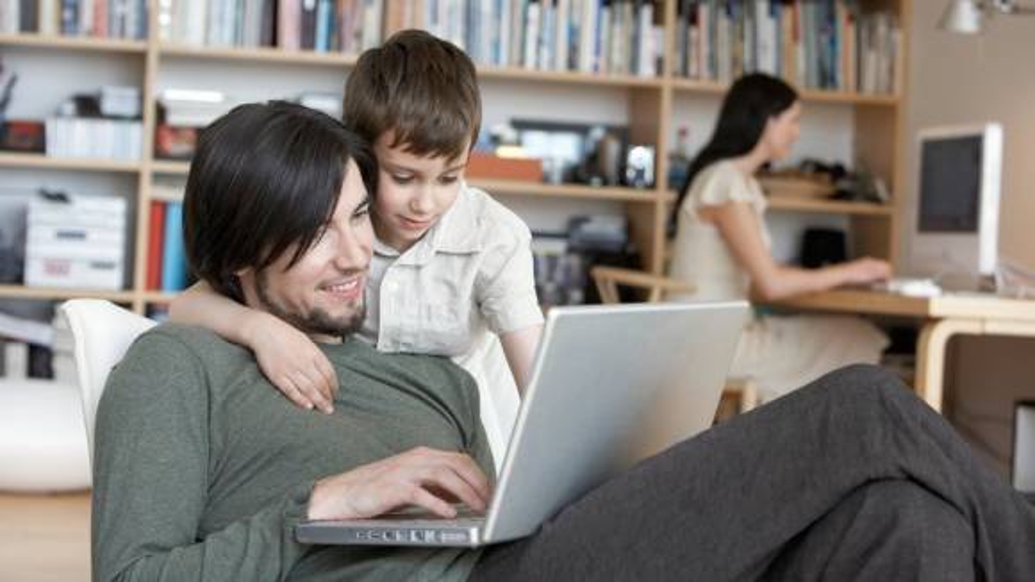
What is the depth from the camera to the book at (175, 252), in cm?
488.3
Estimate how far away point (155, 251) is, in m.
4.88
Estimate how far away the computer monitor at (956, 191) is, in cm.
421.9
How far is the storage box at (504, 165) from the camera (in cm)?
500.8
